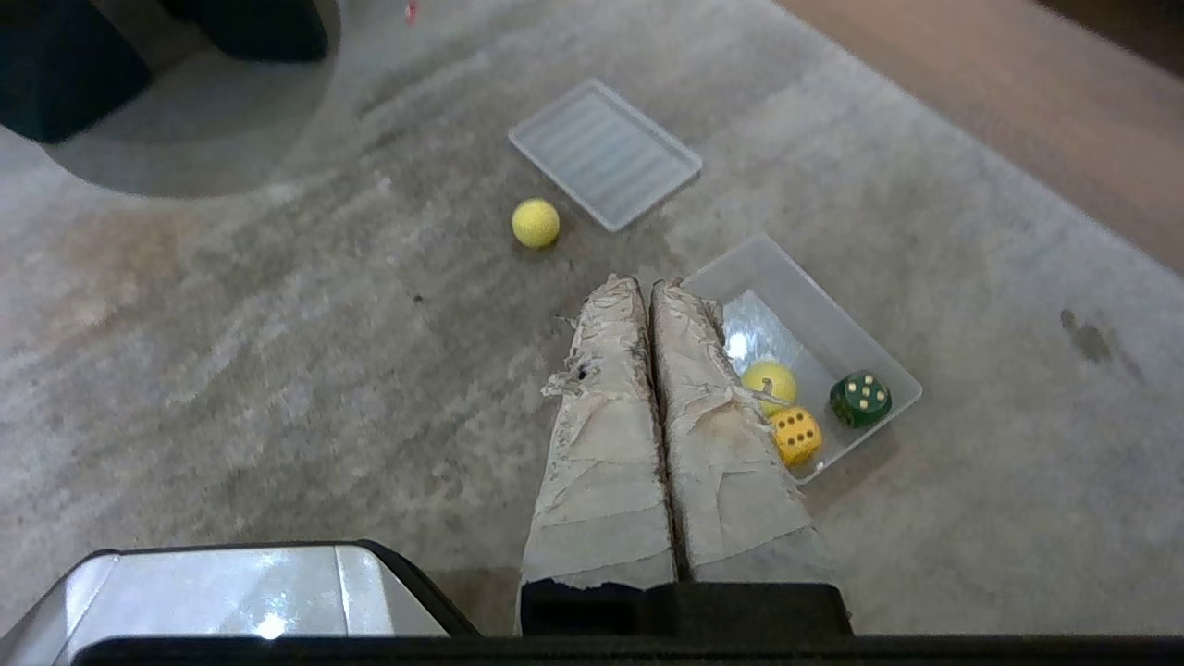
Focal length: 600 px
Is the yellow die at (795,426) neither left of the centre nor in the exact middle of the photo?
yes
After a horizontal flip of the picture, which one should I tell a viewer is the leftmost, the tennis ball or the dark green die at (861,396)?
the dark green die
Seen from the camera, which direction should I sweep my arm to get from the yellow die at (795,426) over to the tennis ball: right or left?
left
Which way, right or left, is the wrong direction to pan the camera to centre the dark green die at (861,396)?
left
